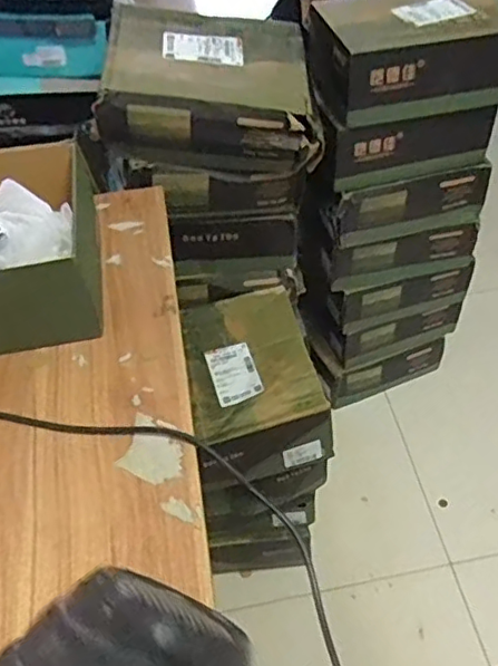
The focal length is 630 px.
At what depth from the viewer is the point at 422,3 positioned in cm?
110.6

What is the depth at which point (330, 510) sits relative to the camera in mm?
1437

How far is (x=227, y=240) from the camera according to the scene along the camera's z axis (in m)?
1.219

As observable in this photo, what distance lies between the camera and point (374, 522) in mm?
1414

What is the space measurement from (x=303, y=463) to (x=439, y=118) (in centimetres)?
64.4

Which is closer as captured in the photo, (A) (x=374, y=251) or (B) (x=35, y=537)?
(B) (x=35, y=537)

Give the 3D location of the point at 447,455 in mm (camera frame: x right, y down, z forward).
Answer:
(485, 299, 1504)

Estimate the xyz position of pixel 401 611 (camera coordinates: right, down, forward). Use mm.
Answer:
(311, 569, 1240)

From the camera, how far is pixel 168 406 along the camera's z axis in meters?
0.737

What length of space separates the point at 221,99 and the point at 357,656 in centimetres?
104.8

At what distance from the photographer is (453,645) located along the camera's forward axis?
3.914ft

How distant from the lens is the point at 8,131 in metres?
1.780

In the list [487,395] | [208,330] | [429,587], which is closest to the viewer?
[208,330]

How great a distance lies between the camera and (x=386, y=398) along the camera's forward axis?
1.614 meters

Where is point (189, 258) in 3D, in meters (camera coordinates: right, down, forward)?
(-0.112, -0.142, 1.248)

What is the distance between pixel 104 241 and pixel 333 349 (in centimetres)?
73.5

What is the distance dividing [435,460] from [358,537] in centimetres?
27.2

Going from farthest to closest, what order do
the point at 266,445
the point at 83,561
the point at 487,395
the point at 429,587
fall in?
the point at 487,395 > the point at 429,587 > the point at 266,445 > the point at 83,561

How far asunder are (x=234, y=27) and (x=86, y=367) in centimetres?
67.7

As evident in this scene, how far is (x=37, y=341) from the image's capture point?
0.789 meters

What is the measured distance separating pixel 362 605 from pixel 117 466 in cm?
80.1

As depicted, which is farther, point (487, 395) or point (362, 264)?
point (487, 395)

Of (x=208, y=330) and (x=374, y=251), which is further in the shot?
(x=374, y=251)
